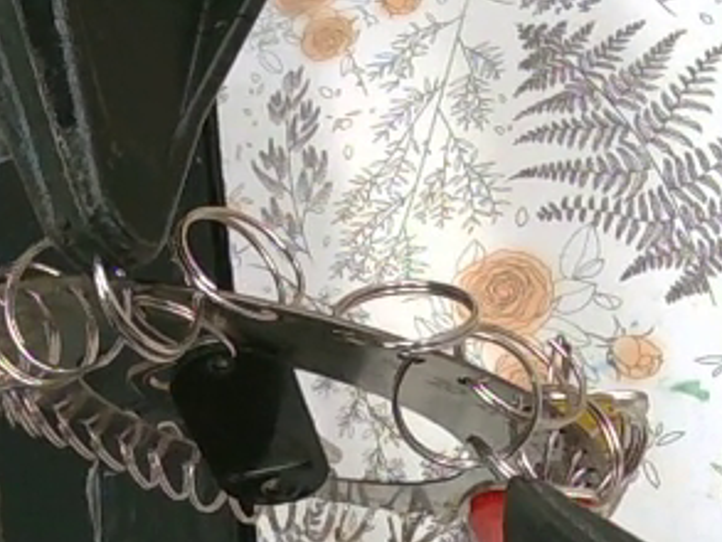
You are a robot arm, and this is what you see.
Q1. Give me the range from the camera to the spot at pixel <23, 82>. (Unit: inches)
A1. 5.0 inches

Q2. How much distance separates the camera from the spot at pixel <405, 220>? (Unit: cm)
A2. 42.7 centimeters

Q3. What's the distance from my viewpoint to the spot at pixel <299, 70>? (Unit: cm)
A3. 48.9 centimeters

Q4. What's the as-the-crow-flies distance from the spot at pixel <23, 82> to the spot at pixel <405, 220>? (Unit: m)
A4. 0.307 meters

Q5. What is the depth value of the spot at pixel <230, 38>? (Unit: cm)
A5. 15.4 centimeters

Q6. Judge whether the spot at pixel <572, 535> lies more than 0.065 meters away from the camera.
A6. Yes

